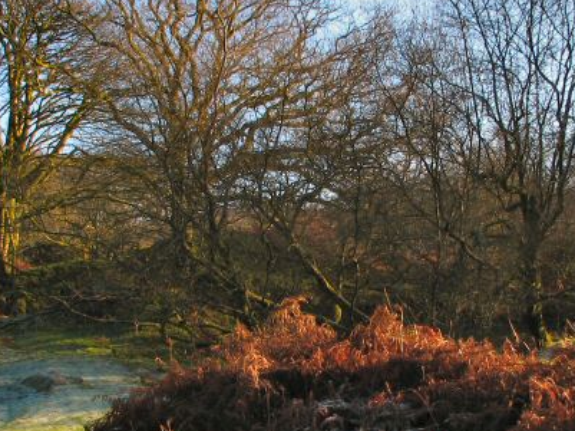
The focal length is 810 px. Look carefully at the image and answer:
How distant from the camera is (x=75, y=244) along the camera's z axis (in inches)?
746

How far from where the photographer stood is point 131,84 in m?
18.9

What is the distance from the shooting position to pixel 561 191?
18.6m

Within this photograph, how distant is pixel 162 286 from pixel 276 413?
31.4ft

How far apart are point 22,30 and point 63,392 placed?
14097 millimetres

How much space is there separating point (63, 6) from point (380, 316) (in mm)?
14570

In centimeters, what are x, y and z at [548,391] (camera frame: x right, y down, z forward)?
(205, 138, 644)

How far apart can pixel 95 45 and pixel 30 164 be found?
4158mm

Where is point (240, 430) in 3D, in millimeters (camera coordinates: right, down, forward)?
(-426, 1927, 7274)

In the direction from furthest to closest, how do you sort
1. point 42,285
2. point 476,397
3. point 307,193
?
point 42,285
point 307,193
point 476,397

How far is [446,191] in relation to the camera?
18.2 meters

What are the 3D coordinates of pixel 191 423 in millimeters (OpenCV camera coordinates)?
(-902, 1945, 7583)

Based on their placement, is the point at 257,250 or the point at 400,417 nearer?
the point at 400,417

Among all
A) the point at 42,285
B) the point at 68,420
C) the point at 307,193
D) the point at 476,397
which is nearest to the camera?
the point at 476,397

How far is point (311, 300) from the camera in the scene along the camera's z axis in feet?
59.2

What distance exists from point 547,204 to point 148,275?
9.09 m

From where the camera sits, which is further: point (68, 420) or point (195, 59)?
point (195, 59)

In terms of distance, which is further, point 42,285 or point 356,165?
point 42,285

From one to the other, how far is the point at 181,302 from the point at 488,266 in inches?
259

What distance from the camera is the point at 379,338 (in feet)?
28.4

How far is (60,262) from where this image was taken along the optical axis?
891 inches

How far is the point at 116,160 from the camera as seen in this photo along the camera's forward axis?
18.4m

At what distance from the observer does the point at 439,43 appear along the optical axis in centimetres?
1848
